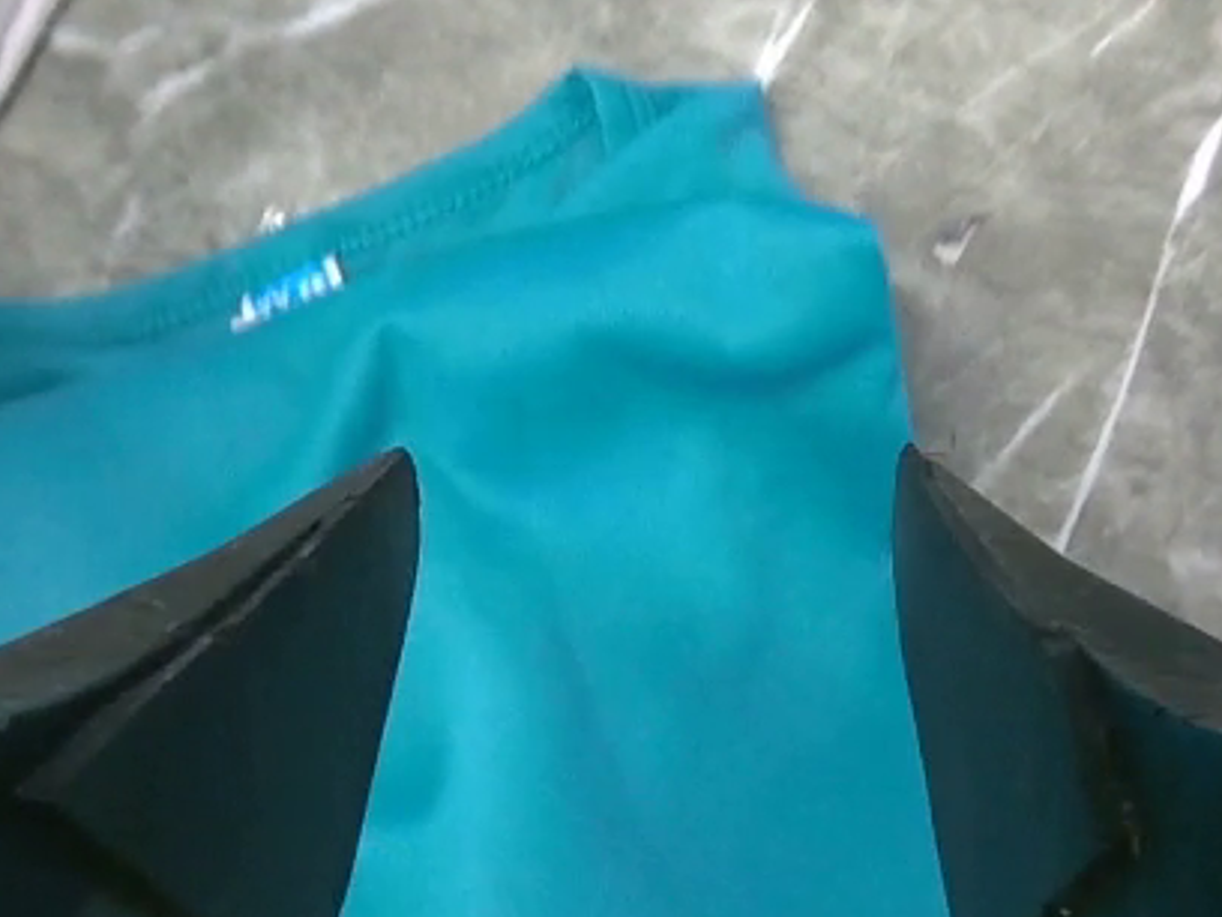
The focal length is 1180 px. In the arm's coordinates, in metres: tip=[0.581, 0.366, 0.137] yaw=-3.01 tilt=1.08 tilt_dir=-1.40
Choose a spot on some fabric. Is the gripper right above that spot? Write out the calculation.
Fabric: at (651, 837)
Spot straight below the gripper: (695, 517)
Error right in the image ≈ -0.008 m
Error up in the image ≈ -0.058 m
Image right, in the arm's axes = (cos(yaw), sin(yaw)) = (cos(-3.01), sin(-3.01)) = (-0.991, -0.131)
Image up, in the arm's axes = (-sin(yaw), cos(yaw)) = (0.131, -0.991)
Move = error right × image right + error up × image up = -0.008 × (-0.991, -0.131) + (-0.058) × (0.131, -0.991) = (0.000, 0.059) m
Goal = tip + move = (0.581, 0.366) + (0.000, 0.059) = (0.581, 0.425) m
Distance to move = √(0.000² + 0.059²) = 0.059 m
Lined up (within 0.02 m)? 0.059 ≥ 0.02, so no
